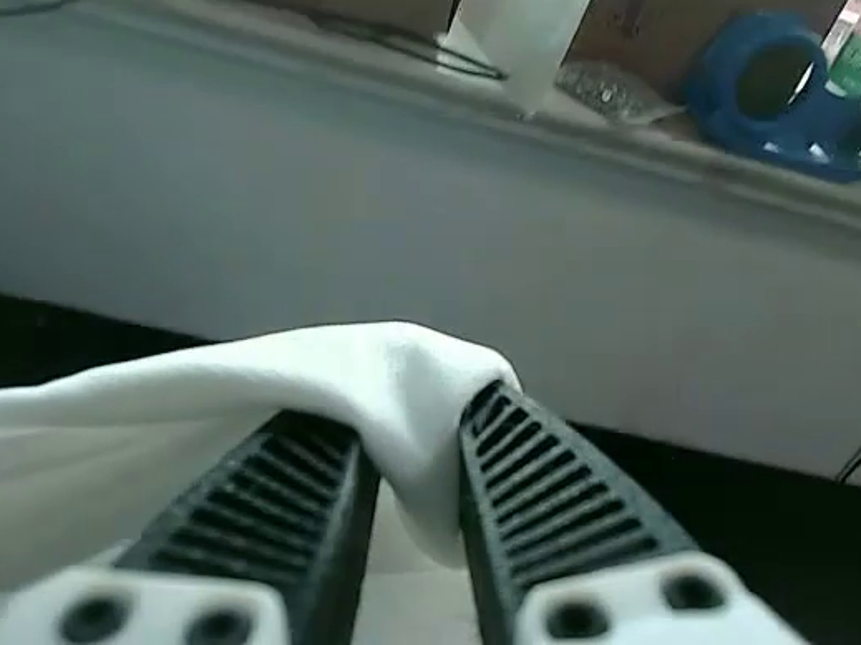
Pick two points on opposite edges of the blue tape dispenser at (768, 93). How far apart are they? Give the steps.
Real size: about 13.7 cm
Endpoints: (717, 36), (846, 181)
Size in the image = sqrt((846 - 717)^2 + (181 - 36)^2) = 194 px
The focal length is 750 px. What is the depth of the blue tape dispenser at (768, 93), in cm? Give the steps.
Distance = focal length * real size / size in the image = 750 * 13.7 / 194 = 53.0 cm
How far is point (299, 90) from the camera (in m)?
0.499
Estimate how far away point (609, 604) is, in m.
0.074
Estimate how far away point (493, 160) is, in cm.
52.4
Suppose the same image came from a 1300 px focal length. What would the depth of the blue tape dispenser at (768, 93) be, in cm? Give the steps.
Distance = focal length * real size / size in the image = 1300 * 13.7 / 194 = 91.8 cm
